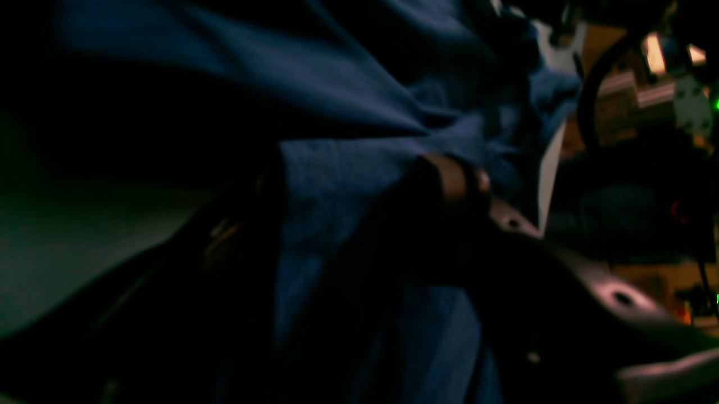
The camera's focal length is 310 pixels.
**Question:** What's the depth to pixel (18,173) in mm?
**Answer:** 63 mm

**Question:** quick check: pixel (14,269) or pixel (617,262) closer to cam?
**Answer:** pixel (14,269)

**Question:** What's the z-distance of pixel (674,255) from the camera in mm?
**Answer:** 619 mm

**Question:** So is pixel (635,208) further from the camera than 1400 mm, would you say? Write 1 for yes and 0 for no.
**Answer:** 0

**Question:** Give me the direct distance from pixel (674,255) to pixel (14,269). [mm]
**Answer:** 906 mm

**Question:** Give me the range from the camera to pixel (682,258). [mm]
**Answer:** 612 mm

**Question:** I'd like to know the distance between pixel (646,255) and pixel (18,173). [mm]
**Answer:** 907 mm

